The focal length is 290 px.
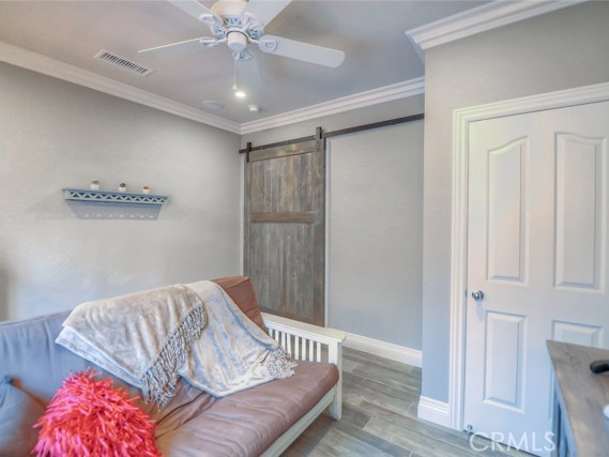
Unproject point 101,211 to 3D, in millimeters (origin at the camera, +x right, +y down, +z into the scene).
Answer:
(-1972, -168, 2817)

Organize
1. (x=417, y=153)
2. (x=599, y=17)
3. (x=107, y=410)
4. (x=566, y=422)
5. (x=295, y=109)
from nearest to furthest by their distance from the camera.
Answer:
(x=566, y=422), (x=107, y=410), (x=599, y=17), (x=417, y=153), (x=295, y=109)

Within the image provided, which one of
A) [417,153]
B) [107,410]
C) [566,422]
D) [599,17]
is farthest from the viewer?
[417,153]

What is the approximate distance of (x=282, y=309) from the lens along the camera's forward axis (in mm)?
3624

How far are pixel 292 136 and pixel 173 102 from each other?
140 centimetres

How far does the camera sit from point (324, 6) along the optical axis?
1.78 metres

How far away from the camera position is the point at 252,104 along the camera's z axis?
3.31m

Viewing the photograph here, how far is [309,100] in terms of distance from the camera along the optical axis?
3.19 m

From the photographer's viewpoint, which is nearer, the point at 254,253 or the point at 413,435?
the point at 413,435

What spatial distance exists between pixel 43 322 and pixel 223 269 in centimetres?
262

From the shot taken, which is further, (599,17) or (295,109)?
(295,109)

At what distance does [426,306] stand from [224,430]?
4.77ft

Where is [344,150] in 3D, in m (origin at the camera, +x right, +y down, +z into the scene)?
(0.45, -0.88, 3.22)

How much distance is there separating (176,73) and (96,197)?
1.37 m

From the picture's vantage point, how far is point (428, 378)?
2.00 metres

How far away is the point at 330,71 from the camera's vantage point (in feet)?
8.32

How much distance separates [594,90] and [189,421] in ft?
8.93

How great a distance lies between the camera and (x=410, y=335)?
2812 millimetres

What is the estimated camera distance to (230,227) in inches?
158

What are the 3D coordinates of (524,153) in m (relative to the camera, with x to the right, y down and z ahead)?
(1.32, -0.45, 1.69)

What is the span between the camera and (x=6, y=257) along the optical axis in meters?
2.30

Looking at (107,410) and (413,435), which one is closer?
(107,410)

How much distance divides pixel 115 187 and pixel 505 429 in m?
3.73
